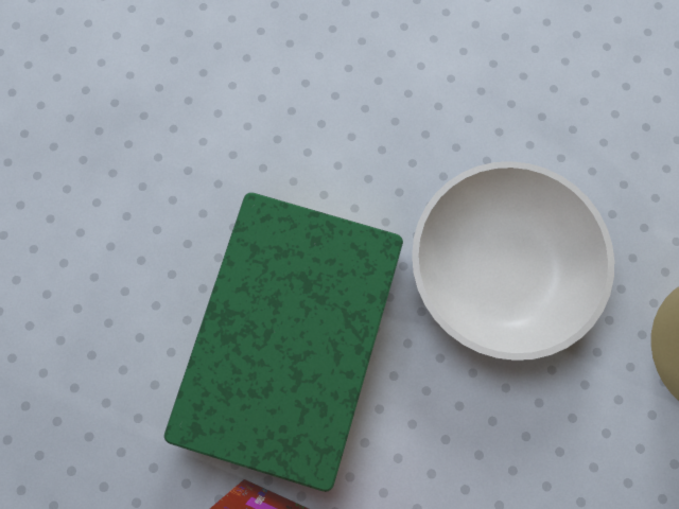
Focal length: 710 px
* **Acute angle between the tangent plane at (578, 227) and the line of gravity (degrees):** 36
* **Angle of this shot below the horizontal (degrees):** 78
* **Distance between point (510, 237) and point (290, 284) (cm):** 11.2
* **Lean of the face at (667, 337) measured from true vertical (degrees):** 0
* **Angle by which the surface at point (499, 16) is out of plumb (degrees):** 90
